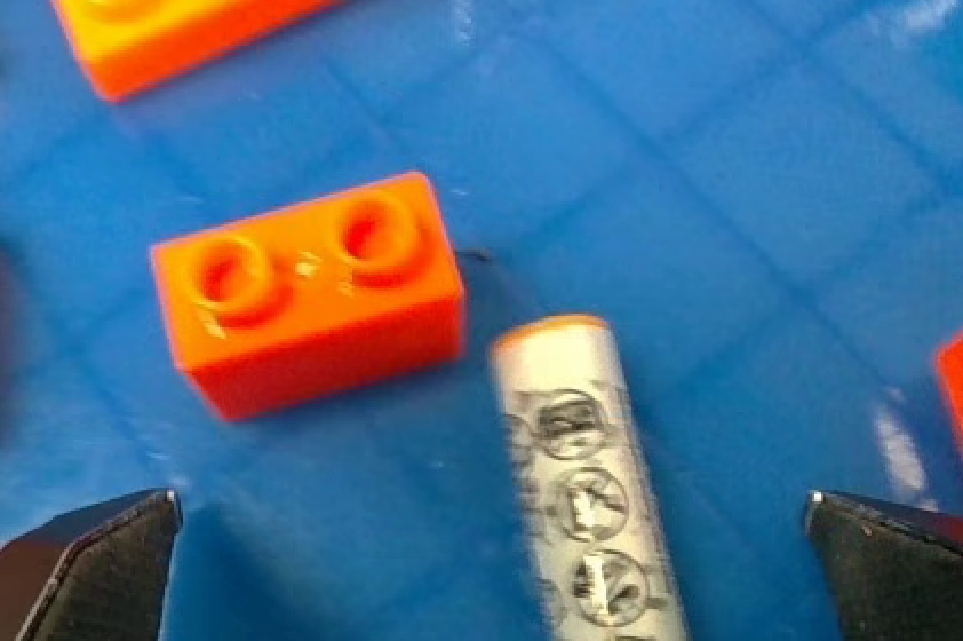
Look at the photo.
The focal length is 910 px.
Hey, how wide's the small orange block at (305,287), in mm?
I'd put it at 23 mm.
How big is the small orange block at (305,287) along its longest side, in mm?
Approximately 33 mm.
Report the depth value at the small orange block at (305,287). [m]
Approximately 0.101 m.
